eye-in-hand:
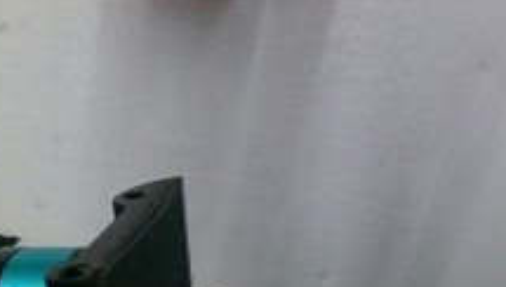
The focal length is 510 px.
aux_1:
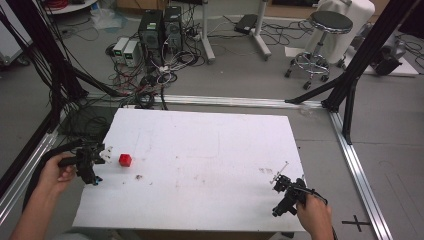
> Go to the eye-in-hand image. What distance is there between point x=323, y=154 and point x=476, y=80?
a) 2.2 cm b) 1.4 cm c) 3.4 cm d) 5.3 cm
d
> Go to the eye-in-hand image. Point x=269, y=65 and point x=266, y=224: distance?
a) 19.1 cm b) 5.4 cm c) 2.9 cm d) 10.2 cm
b
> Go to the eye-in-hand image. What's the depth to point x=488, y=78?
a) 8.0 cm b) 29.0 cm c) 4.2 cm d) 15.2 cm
d
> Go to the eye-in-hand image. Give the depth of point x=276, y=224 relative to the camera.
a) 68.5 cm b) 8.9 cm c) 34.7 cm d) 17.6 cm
d
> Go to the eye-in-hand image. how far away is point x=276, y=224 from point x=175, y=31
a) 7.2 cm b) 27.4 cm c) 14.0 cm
a
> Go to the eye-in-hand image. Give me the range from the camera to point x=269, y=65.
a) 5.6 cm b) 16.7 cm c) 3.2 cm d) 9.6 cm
b
